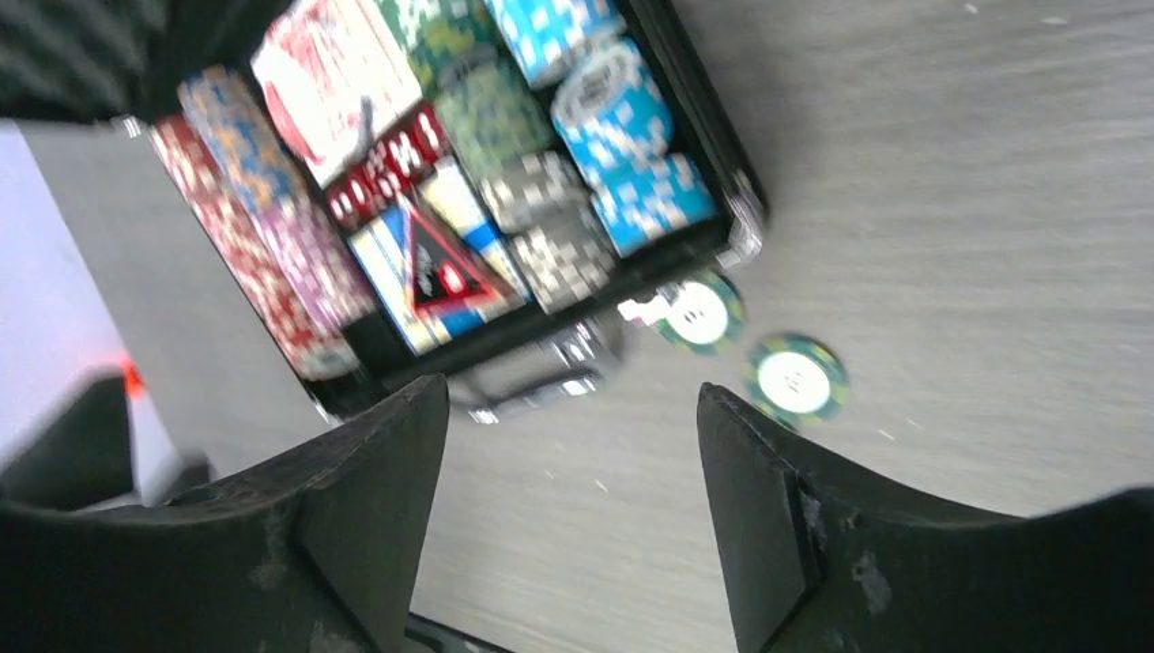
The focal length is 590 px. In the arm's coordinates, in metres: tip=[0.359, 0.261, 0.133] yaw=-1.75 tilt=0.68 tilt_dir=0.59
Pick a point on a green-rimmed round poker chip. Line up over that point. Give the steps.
Green-rimmed round poker chip: at (795, 373)
Going straight down, the gripper lands at: (712, 271)
Error right in the picture ≈ 0.038 m
Error up in the picture ≈ -0.038 m
Picture right, in the arm's axes = (cos(yaw), sin(yaw)) = (cos(-1.75), sin(-1.75)) = (-0.178, -0.984)
Picture up, in the arm's axes = (-sin(yaw), cos(yaw)) = (0.984, -0.178)
Move = error right × picture right + error up × picture up = 0.038 × (-0.178, -0.984) + (-0.038) × (0.984, -0.178) = (-0.044, -0.031) m
Target = tip + move = (0.359, 0.261) + (-0.044, -0.031) = (0.315, 0.230) m
Length of the move = √((-0.044)² + (-0.031)²) = 0.054 m
Already lined up (within 0.02 m)? 0.054 ≥ 0.02, so no
